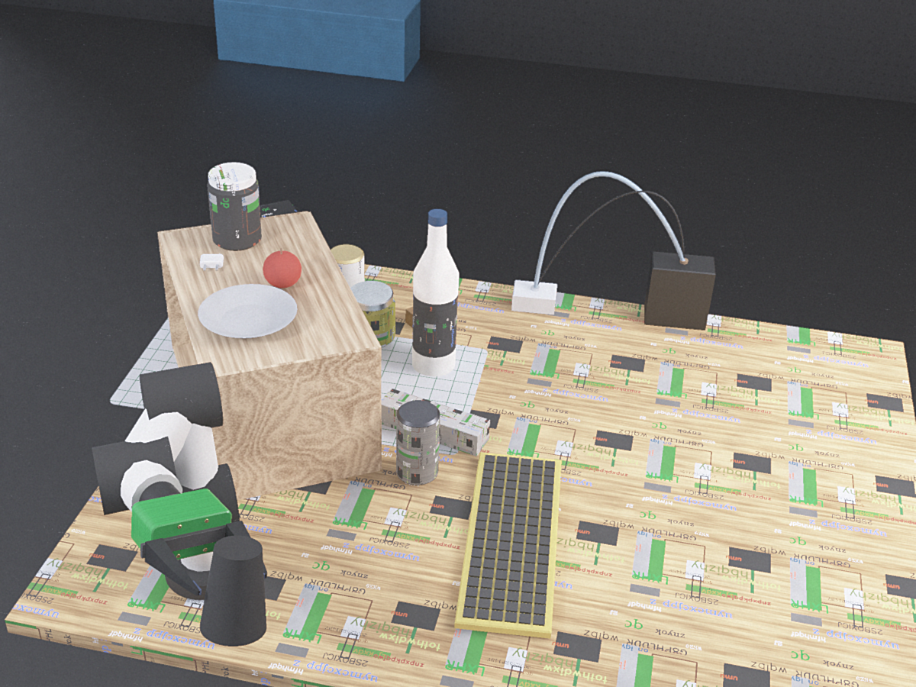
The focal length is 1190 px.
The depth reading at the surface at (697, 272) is 2.16m.
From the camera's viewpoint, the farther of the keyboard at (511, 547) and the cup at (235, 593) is the keyboard.
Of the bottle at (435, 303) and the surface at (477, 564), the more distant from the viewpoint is the bottle at (435, 303).
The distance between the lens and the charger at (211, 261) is 1.89m.
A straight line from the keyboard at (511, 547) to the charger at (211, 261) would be 0.65m long.
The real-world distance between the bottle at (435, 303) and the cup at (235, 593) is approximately 0.81m.
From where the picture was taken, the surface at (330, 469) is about 1.83m away.
